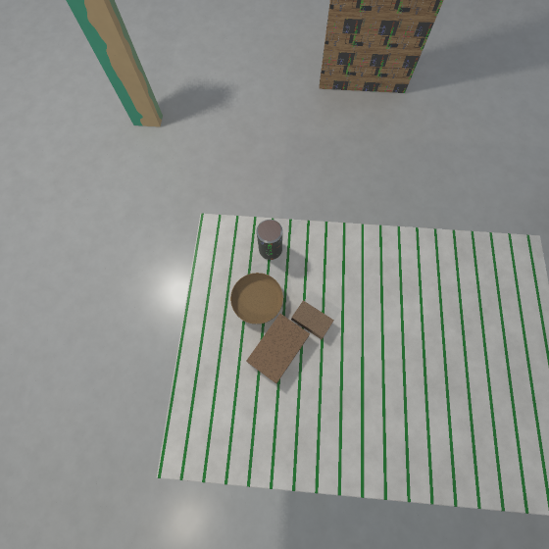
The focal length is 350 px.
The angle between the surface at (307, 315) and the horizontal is 0°.
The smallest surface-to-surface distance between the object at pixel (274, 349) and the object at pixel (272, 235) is 16.0 centimeters.
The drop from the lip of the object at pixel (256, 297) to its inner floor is 2.6 centimeters.
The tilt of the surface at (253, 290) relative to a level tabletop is 0°.
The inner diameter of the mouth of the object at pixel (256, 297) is 13.4 centimeters.
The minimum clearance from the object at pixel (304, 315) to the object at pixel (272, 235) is 14.4 centimeters.
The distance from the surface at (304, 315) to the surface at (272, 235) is 21.7 centimeters.
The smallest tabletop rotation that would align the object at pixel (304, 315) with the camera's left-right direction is 34°.
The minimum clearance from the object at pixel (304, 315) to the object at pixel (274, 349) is 0.9 centimeters.
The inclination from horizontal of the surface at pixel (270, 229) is 0°.
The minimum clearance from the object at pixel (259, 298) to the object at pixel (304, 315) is 3.5 centimeters.
